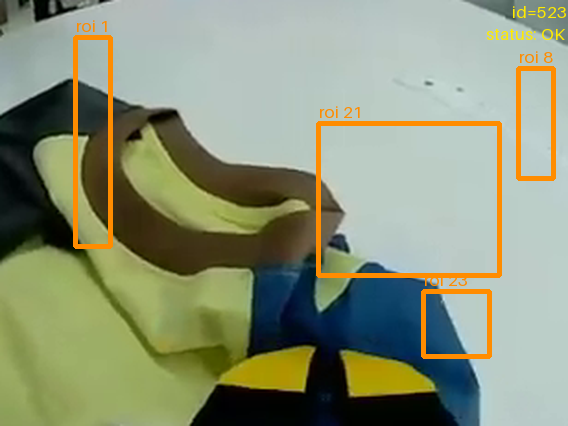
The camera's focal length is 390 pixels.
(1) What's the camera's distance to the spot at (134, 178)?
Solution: 16 cm.
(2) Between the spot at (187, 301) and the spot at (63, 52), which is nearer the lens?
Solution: The spot at (187, 301).
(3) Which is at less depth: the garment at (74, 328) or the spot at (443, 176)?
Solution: The garment at (74, 328).
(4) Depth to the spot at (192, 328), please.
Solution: 12 cm.
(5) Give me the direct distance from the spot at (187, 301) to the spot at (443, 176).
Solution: 20 cm.
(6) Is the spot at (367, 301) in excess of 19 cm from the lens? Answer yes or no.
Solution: No.
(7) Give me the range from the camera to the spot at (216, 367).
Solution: 12 cm.
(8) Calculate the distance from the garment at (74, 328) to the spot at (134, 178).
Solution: 7 cm.
